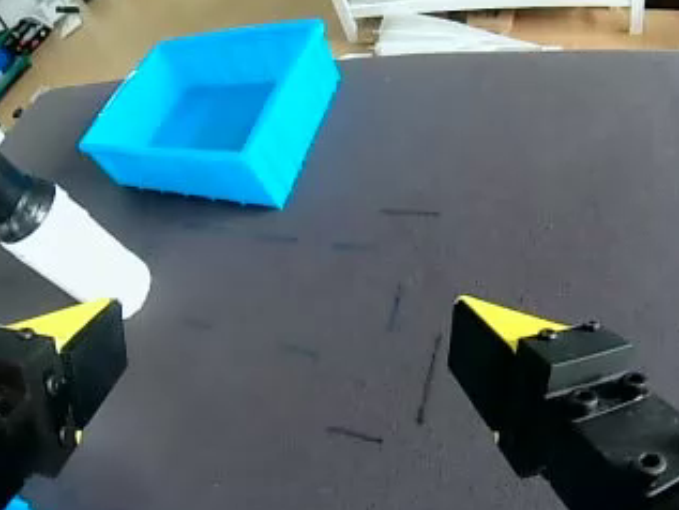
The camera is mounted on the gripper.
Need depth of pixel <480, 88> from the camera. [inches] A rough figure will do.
14 in
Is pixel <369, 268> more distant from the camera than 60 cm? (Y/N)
N
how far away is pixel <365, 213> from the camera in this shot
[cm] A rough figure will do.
34 cm
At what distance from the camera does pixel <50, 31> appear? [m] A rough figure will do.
3.37 m
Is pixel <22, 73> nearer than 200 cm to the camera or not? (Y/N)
N
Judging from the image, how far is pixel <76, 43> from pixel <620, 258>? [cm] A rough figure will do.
390 cm
